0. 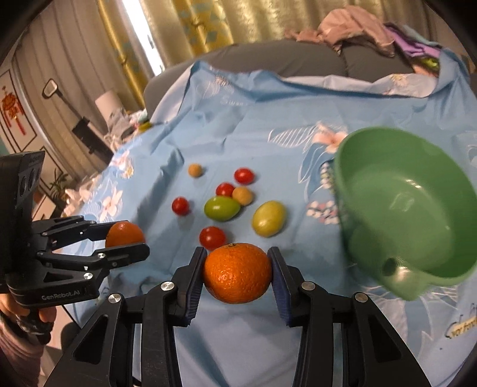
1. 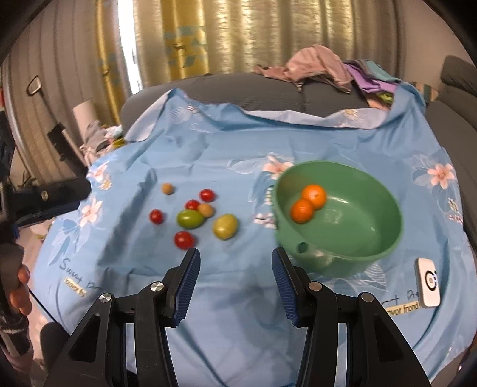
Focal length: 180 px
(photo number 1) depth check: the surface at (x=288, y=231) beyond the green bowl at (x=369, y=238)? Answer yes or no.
No.
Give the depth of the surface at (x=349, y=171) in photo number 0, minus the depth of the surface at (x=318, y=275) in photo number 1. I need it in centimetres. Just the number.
-3.5
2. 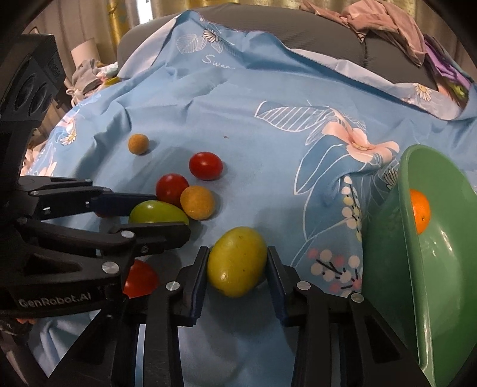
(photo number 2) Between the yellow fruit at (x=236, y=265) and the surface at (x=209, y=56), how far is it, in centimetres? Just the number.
49.0
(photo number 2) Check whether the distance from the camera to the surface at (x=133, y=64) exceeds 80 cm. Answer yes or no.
No.
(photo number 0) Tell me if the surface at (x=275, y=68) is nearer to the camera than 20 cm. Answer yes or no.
No.
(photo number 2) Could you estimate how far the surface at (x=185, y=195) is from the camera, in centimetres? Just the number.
13.1
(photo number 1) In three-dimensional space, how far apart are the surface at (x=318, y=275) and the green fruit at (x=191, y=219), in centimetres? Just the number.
21.5
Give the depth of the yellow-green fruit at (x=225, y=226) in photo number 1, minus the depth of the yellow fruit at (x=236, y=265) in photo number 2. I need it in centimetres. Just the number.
18.1
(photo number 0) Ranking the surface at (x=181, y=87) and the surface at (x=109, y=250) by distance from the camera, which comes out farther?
surface at (x=181, y=87)
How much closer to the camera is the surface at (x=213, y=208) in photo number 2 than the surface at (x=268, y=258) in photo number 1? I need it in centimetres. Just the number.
8.4
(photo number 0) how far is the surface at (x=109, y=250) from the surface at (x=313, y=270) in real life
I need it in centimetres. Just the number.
17.6
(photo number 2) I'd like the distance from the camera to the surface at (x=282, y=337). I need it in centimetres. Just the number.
8.8
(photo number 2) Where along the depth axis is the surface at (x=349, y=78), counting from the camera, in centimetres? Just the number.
30.3
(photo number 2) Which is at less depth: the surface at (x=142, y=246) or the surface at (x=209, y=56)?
surface at (x=142, y=246)
